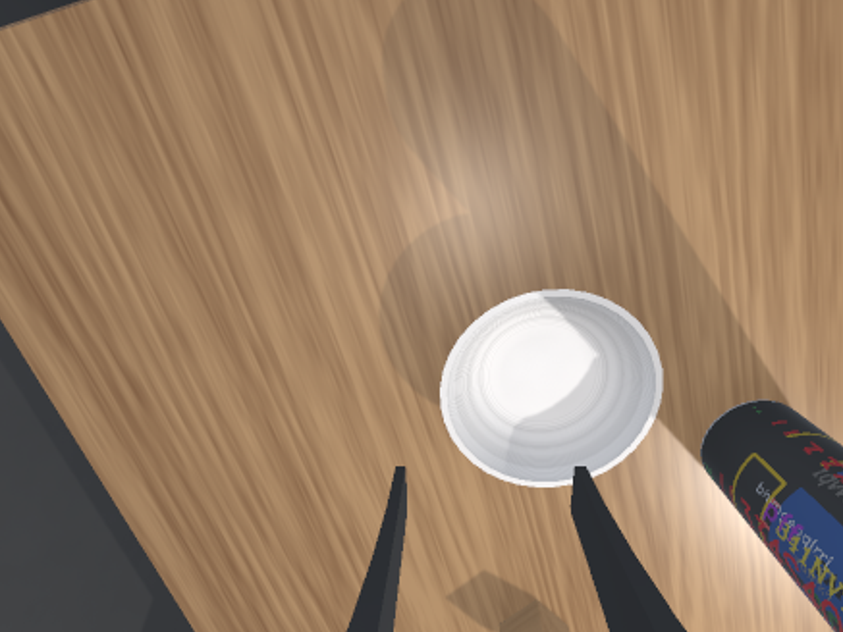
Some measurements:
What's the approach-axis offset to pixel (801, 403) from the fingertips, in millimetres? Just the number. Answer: 107
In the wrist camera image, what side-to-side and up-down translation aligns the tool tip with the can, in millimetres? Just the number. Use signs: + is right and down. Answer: (124, 45)
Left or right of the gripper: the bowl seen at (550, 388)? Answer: right
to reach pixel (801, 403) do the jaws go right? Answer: Yes
